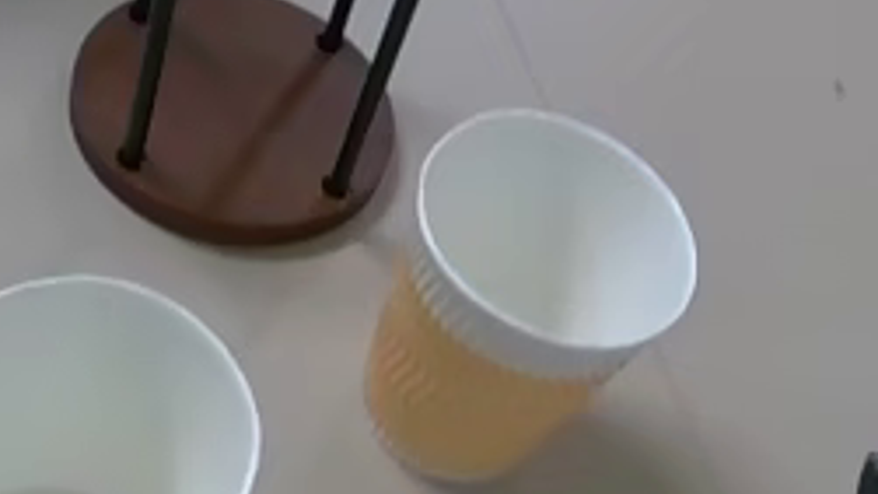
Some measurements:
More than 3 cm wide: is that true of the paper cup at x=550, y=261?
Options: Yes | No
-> Yes
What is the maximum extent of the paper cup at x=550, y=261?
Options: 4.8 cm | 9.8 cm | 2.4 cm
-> 9.8 cm
